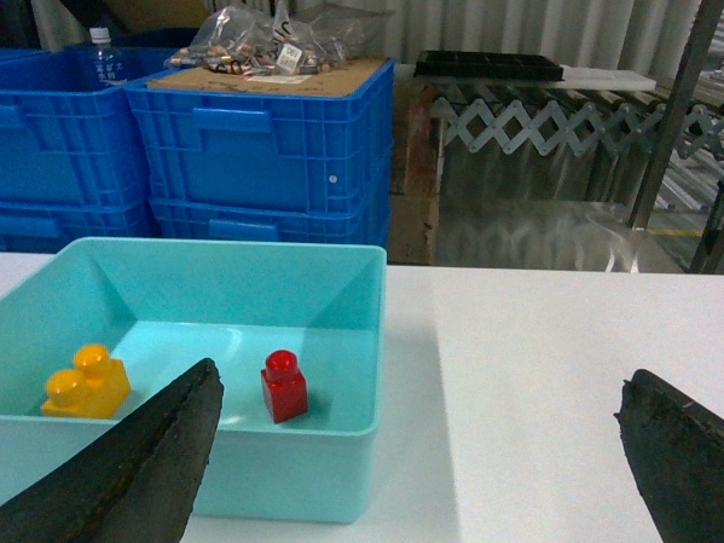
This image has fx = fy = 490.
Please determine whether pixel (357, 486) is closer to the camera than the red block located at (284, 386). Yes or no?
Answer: Yes.
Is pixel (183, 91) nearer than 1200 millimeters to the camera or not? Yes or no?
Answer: Yes.
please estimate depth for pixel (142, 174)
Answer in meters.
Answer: 0.714 meters.
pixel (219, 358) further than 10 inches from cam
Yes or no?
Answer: Yes.
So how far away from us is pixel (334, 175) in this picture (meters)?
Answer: 0.653 meters.
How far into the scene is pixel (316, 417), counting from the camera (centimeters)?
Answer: 41.5 centimeters.
